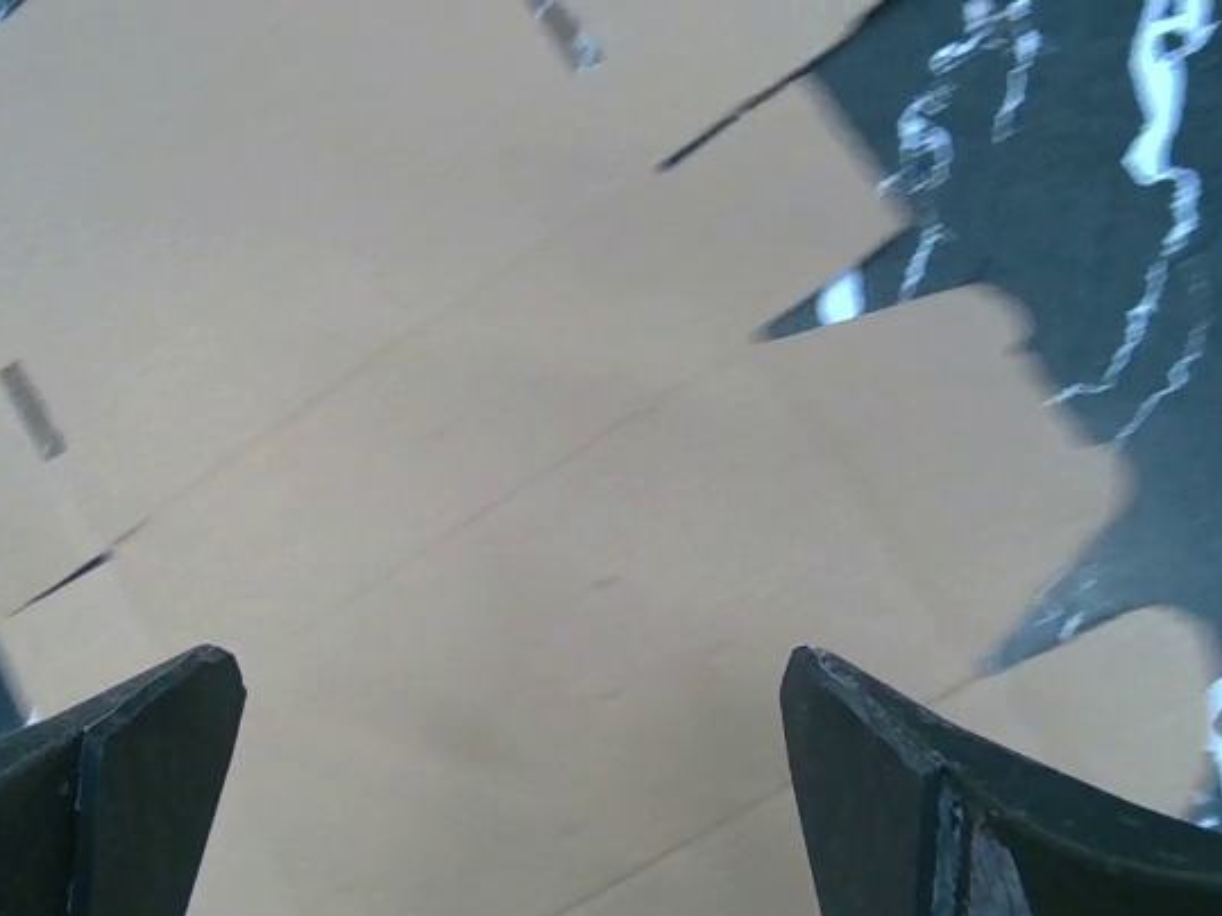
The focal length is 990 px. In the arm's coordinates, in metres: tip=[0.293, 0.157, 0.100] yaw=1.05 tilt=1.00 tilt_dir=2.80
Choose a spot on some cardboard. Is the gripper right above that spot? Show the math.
Cardboard: at (329, 402)
Where the gripper would land: (612, 666)
Error right in the image ≈ -0.073 m
Error up in the image ≈ 0.067 m
Image right, in the arm's axes = (cos(yaw), sin(yaw)) = (cos(1.05), sin(1.05)) = (0.498, 0.867)
Image up, in the arm's axes = (-sin(yaw), cos(yaw)) = (-0.867, 0.498)
Move = error right · image right + error up · image up = -0.073 · (0.498, 0.867) + 0.067 · (-0.867, 0.498) = (-0.094, -0.030) m
New position = tip + move = (0.293, 0.157) + (-0.094, -0.030) = (0.199, 0.127) m
Length of the move = √((-0.094)² + (-0.030)²) = 0.099 m
Lined up (within 0.02 m)? 0.099 ≥ 0.02, so no
